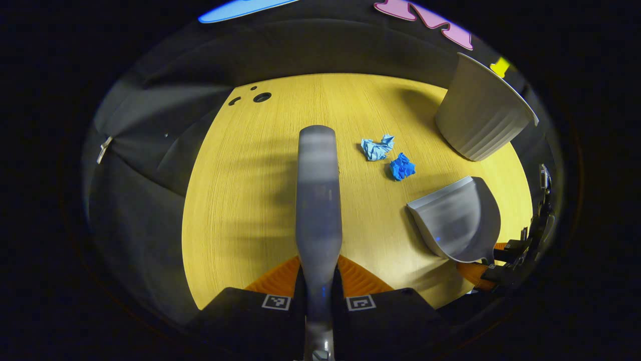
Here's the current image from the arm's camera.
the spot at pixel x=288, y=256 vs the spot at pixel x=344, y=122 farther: The spot at pixel x=344, y=122.
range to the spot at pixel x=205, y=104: 40 cm.
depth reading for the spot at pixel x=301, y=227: 11 cm.
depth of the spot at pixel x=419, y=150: 29 cm.
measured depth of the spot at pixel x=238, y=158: 29 cm.
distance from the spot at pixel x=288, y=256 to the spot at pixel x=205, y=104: 61 cm.
